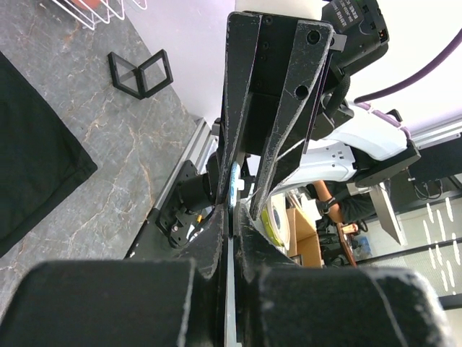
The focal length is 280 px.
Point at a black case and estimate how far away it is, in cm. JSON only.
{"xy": [141, 72], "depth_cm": 55.0}
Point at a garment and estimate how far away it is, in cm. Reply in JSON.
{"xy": [29, 160], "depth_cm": 30.5}
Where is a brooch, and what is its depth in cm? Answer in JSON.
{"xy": [234, 186], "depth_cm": 15.7}
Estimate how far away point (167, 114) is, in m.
0.62
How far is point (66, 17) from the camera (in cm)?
43.9
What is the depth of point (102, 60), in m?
0.48
